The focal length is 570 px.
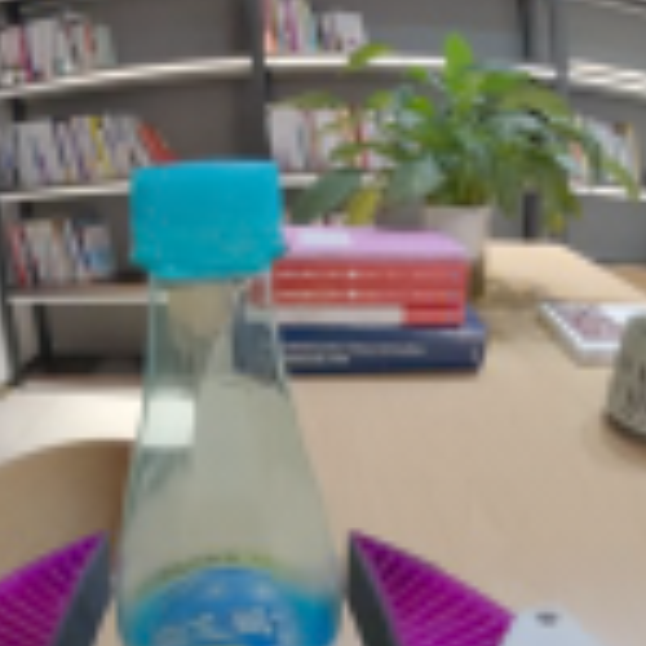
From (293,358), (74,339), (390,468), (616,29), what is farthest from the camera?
(74,339)

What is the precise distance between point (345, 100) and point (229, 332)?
213.0 centimetres

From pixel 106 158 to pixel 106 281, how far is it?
1.614 feet

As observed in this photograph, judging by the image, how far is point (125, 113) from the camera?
2.061 metres

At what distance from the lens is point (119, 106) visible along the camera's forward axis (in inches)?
80.79

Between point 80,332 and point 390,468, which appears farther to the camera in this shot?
point 80,332

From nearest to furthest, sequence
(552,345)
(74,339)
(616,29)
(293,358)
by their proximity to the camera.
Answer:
(293,358) → (552,345) → (616,29) → (74,339)

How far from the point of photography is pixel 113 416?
1.966m

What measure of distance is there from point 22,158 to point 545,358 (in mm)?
2072

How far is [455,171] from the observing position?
2.200 feet

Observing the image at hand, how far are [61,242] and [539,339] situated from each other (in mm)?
1961

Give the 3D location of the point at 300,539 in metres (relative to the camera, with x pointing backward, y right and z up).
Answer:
(-0.122, -0.004, -0.049)

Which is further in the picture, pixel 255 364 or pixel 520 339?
pixel 520 339

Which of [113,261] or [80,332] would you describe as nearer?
[113,261]

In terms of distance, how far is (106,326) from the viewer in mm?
2385

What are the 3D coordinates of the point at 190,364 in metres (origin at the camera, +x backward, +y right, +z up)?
(-0.114, -0.027, -0.009)

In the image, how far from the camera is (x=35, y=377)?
2.253 metres

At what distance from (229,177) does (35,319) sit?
2.554 m

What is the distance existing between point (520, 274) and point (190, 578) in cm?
93.4

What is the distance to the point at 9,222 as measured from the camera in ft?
6.762

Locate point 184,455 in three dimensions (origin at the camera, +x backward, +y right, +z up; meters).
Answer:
(-0.114, -0.029, -0.028)

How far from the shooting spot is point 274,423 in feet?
0.391

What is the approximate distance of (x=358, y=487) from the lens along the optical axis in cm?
38.9
